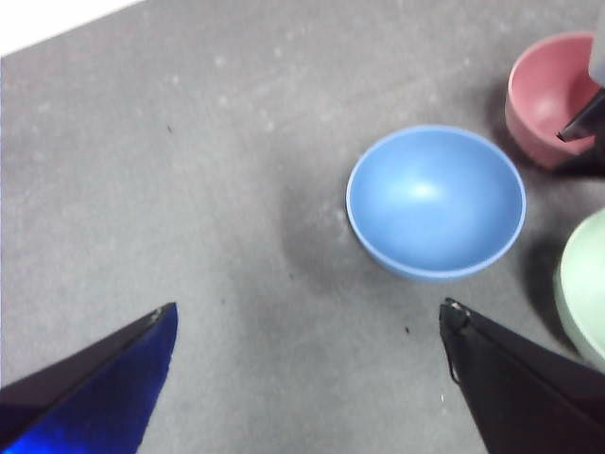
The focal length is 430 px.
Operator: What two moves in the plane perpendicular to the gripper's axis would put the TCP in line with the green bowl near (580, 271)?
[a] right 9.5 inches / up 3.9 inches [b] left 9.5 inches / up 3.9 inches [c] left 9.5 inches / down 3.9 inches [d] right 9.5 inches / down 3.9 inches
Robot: [d]
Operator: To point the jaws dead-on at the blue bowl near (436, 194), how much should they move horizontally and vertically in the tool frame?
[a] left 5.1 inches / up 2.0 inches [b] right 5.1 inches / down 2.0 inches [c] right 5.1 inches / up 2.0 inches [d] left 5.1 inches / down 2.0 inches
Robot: [b]
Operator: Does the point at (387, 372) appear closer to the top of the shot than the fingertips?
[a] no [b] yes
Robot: [a]
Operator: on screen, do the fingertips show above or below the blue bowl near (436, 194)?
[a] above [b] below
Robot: [b]
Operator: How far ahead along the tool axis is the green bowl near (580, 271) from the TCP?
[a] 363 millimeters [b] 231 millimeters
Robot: [b]
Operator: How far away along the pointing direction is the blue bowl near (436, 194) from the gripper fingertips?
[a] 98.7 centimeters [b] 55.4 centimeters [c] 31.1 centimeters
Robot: [c]
